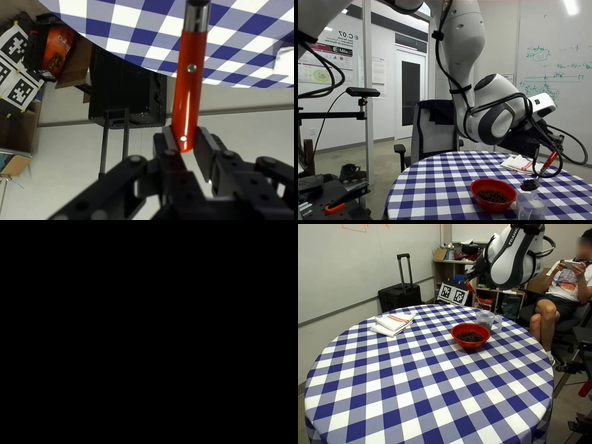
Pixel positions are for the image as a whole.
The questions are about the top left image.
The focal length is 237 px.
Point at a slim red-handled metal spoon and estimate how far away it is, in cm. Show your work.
Location: (190, 86)
Edge pixels: (177, 74), (202, 77)
Apparent size = sqrt((202 - 177)^2 + (77 - 74)^2) = 25 px
Physical size ≈ 1.6 cm
Depth = focal length * physical size / apparent size = 237 * 1.6 / 25 = 15.2 cm
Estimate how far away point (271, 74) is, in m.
0.511
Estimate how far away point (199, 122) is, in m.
1.353
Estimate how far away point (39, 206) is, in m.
1.719
